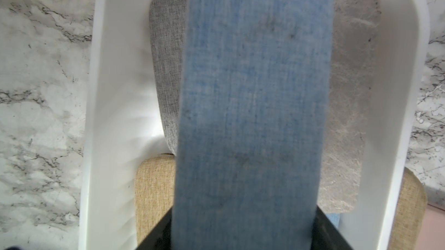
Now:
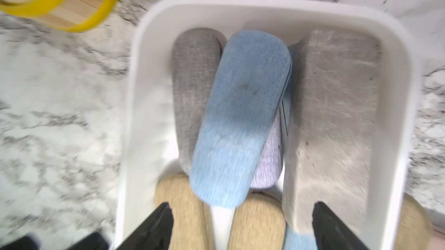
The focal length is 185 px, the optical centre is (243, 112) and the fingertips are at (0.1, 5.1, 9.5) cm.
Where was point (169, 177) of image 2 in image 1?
[153, 157]
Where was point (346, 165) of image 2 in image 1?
[341, 135]
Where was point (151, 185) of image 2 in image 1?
[125, 168]
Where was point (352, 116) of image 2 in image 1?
[348, 80]
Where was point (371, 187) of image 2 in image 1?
[367, 159]
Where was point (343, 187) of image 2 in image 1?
[336, 158]
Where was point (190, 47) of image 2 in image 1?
[169, 5]
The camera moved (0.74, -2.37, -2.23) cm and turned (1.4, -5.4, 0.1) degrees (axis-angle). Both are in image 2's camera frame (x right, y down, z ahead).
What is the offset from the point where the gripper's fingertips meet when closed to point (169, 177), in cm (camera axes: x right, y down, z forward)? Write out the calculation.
In image 1: (153, 157)
Lens distortion: small, but non-square pixels can throw off triangulation
Depth ≈ 22.4 cm
Right of the camera ≈ -9.0 cm
Down from the camera ≈ 7.4 cm
From the fingertips = (right, down, depth) - fingertips = (-9.0, 7.4, 22.4) - (0.1, 5.1, 9.5) = (-9.1, 2.3, 12.9) cm
Between the fingers? no
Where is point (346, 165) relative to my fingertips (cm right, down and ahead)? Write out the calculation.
In image 1: (341, 135)
Lens distortion: small
Corrected for the turn = (341, 135) rotated by (-1.4, 5.4, -0.1) degrees = (365, 141)
Disparity in y = 141 - 165 = -24 px
Pixels from centre = 141 - 112 = 29 px
Depth = (focal length · move down - pixels from centre · move ahead) / disparity = (185 · (-2.37) - 29 · (-2.23)) / (-24) = (-438.45 - (-64.67)) / (-24) = -373.78 / (-24) = 15.6 cm
Right of the camera ≈ 8.8 cm
Down from the camera ≈ 4.2 cm
From the fingertips = (right, down, depth) - fingertips = (8.8, 4.2, 15.6) - (0.1, 5.1, 9.5) = (8.7, -0.9, 6.1) cm
Between the fingers? no
